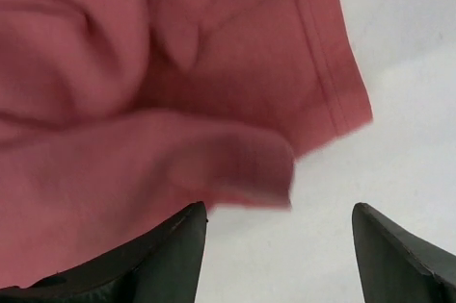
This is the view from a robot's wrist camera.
Say whether the blurred cloth near column 111, row 74 is less than 30mm from the pincer tips.
Answer: no
